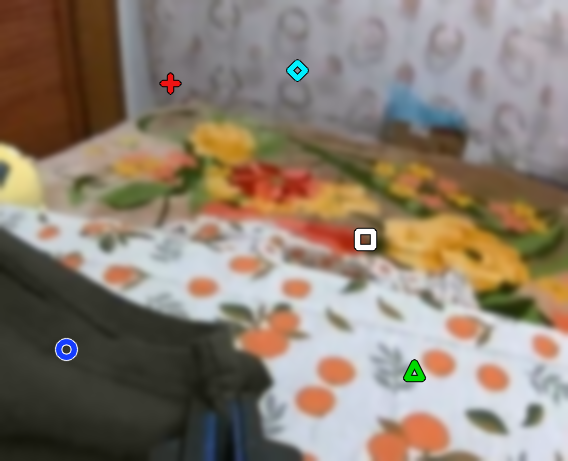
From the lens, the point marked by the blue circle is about 165 millimetres away.
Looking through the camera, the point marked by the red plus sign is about 2172 millimetres away.
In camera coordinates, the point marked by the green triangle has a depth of 253 millimetres.
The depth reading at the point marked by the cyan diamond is 1955 millimetres.
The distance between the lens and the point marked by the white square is 908 millimetres.
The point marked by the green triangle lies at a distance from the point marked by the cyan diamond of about 1866 millimetres.
